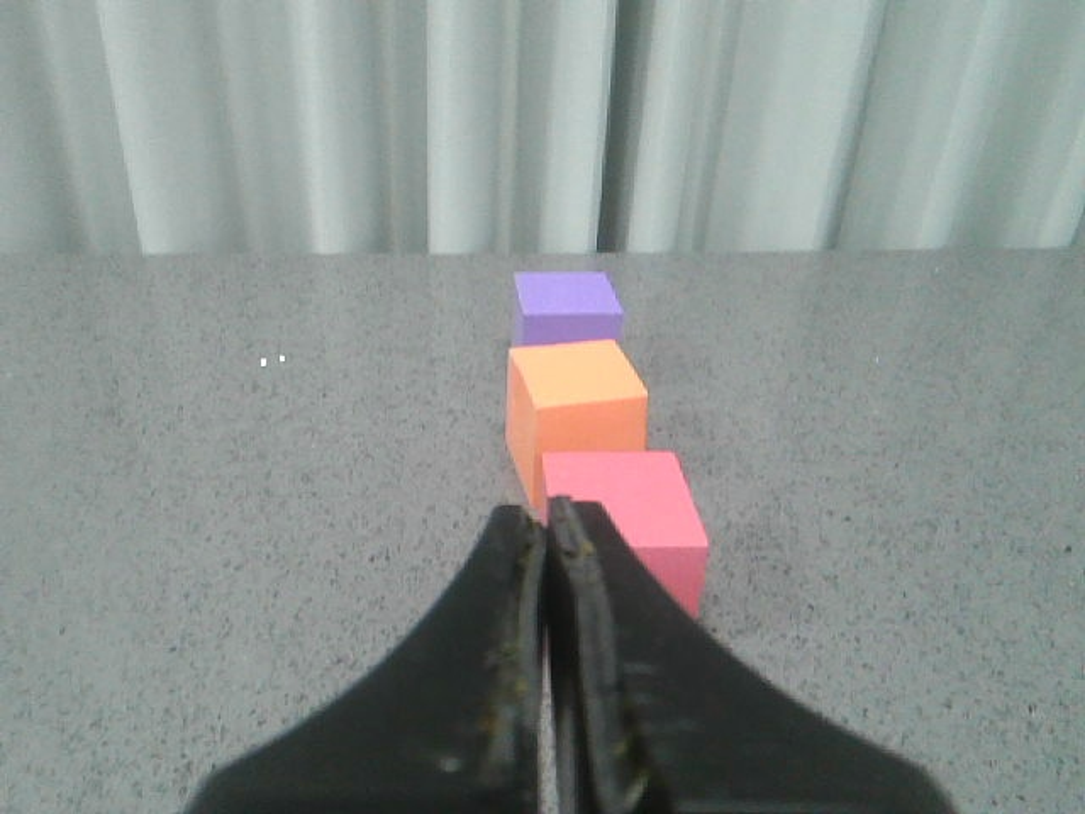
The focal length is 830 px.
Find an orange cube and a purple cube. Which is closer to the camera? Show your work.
Orange cube: pixel (578, 397), depth ≈ 40.4 cm
Purple cube: pixel (563, 306), depth ≈ 49.5 cm
Depths: 40.4 < 49.5
Closer to the camera: orange cube
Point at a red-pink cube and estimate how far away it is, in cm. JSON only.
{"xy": [641, 490], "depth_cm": 34.3}
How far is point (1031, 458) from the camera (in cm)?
48.3
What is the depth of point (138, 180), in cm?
64.5
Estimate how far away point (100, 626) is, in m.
0.35
